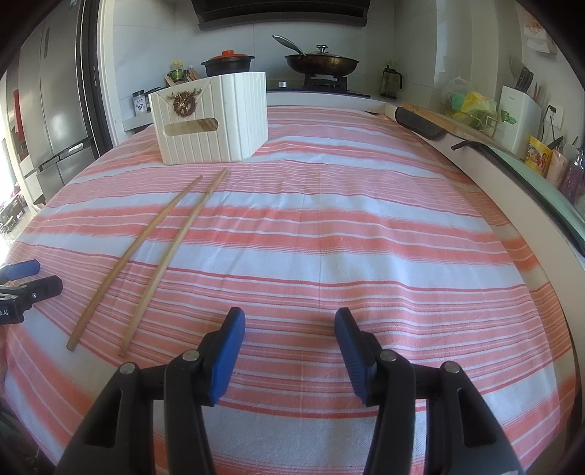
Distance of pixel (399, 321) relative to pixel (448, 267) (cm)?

Roughly 7.5cm.

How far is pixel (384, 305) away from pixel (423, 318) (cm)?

Somewhere around 2.9cm.

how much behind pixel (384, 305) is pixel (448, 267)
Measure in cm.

Roughly 2.2cm.

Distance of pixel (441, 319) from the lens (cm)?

11.6cm.

